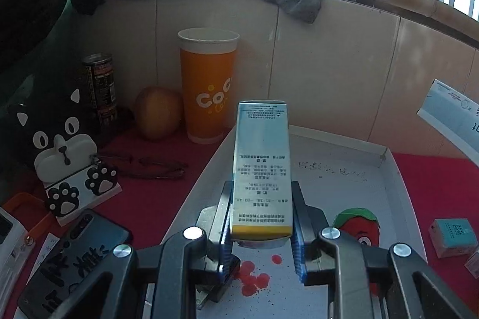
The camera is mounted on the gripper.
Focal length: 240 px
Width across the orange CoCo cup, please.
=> 6.9 cm
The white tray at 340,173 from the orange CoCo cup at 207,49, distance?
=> 26.1 cm
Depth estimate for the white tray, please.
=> 34.6 cm
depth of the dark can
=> 29.1 cm
